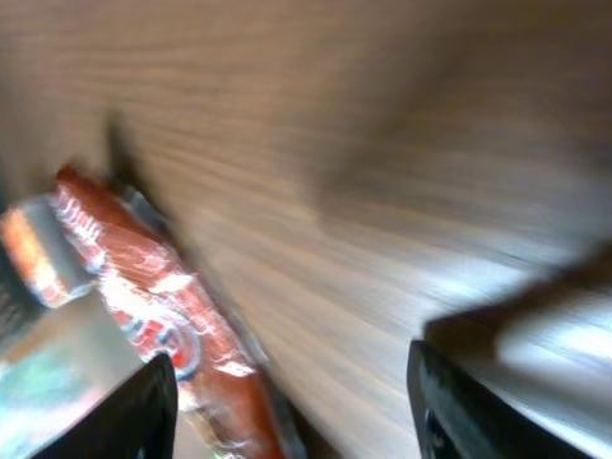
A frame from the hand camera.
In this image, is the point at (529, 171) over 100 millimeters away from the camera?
no
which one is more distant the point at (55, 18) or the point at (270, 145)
the point at (55, 18)
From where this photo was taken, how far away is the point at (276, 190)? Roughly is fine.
112 millimeters
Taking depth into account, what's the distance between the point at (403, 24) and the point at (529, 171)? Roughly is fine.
32 millimeters
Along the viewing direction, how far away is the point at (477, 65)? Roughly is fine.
66 millimeters
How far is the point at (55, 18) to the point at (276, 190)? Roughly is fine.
125 millimeters
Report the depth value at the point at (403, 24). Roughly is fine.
71 millimeters
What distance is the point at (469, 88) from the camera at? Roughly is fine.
69 millimeters
